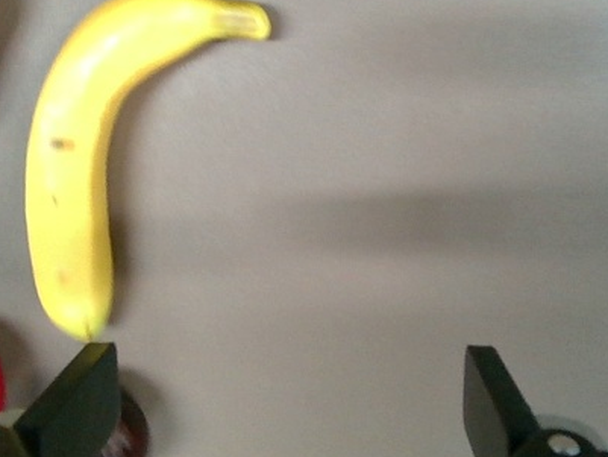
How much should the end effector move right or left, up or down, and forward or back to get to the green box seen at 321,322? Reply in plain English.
I can't answer that: there isn't a green box in the photo.
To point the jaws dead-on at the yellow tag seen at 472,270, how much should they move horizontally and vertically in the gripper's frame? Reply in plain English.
I don't see a yellow tag.
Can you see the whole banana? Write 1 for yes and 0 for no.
1
